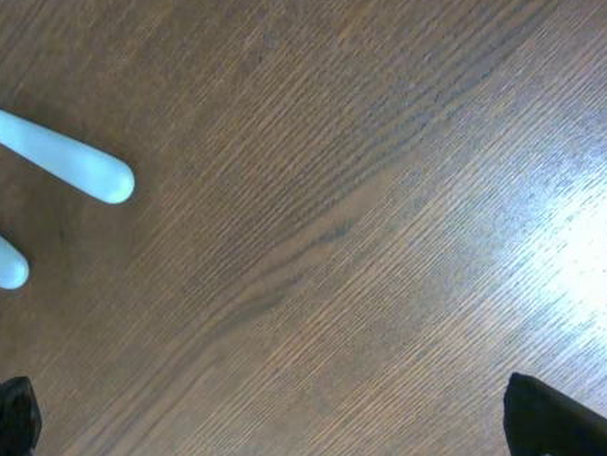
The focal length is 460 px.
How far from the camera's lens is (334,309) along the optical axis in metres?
0.239

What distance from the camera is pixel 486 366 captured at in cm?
24.6

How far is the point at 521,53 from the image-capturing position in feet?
0.722

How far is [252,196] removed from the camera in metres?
0.228

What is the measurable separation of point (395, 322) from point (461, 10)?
5.94 inches

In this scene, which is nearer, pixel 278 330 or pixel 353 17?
pixel 353 17

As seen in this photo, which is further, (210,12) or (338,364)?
(338,364)

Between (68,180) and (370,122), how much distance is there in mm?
149

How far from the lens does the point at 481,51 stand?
0.720 feet

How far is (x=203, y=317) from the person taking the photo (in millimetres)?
238

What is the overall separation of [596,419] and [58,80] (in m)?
0.241

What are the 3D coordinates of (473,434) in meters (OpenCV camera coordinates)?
(0.090, 0.110, 0.253)

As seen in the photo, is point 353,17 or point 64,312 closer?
point 353,17

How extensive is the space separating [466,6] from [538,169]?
0.083m

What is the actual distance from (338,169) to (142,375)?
0.153 meters

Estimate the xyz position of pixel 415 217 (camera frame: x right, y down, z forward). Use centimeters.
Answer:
(5.4, -0.5, 23.2)

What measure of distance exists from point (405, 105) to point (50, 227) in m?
0.189

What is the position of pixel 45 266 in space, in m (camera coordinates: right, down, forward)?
(-0.137, 0.021, 0.231)

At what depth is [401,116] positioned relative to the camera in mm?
223

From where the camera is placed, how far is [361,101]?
8.72 inches

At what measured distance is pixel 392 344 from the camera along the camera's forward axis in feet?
0.797
